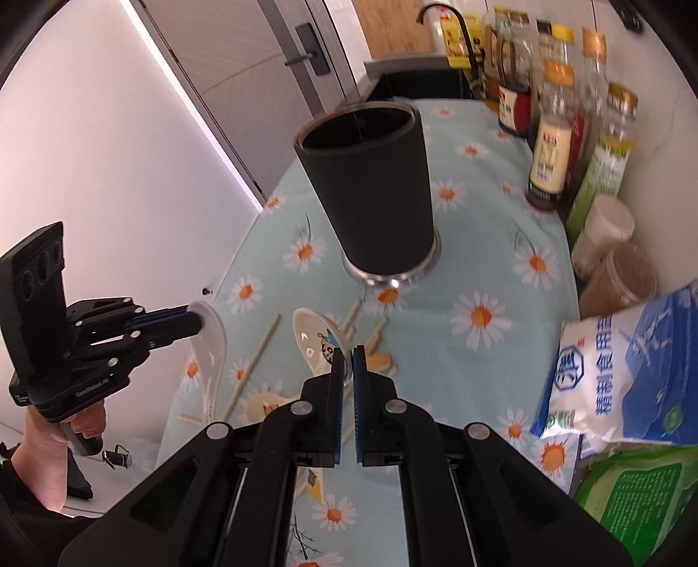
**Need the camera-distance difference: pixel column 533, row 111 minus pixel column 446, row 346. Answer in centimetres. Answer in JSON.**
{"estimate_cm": 4.7}

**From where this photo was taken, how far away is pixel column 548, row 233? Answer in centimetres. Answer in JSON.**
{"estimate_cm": 25.8}

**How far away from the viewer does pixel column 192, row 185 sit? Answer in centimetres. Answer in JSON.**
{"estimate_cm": 131.1}

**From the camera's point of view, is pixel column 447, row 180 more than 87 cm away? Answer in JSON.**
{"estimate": false}

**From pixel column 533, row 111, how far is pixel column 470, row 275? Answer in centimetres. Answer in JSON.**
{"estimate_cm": 33.2}

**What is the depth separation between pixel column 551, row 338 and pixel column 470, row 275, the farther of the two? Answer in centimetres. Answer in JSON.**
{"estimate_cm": 6.4}

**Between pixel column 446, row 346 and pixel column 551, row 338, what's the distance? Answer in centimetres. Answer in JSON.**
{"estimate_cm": 11.3}

